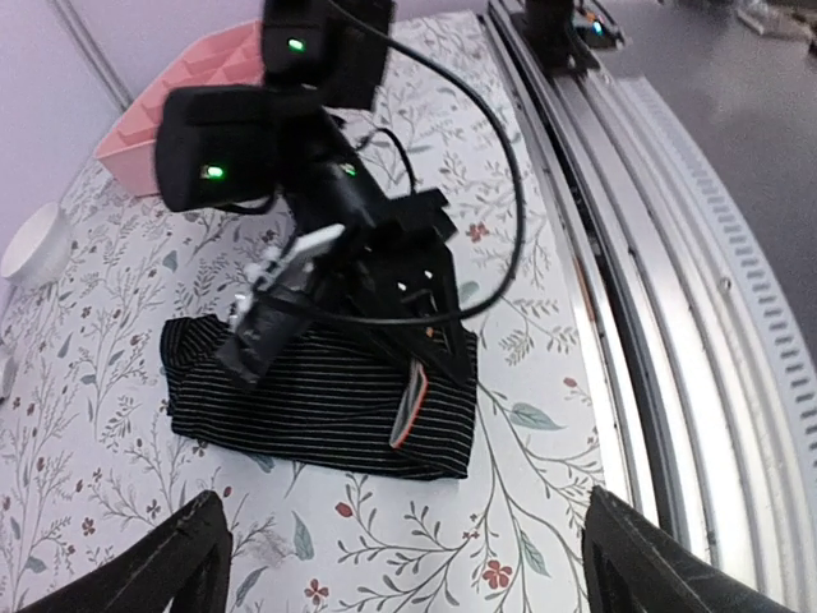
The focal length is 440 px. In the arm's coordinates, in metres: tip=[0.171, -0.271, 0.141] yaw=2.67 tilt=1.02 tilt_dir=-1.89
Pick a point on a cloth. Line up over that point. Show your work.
Cloth: pixel (324, 405)
Going straight down, the gripper lands at: (471, 533)
Gap right in the image ≈ -0.086 m
Gap up in the image ≈ 0.079 m
Image right, in the arm's axes = (cos(yaw), sin(yaw)) = (cos(2.67), sin(2.67)) = (-0.891, 0.454)
Image up, in the arm's axes = (-sin(yaw), cos(yaw)) = (-0.454, -0.891)
Move = gap right × image right + gap up × image up = -0.086 × (-0.891, 0.454) + 0.079 × (-0.454, -0.891) = (0.041, -0.109) m
Goal = tip + move = (0.171, -0.271) + (0.041, -0.109) = (0.212, -0.380) m
Length of the move = √(0.041² + (-0.109)²) = 0.116 m
Lined up before moving (within 0.02 m)? 0.116 ≥ 0.02, so no
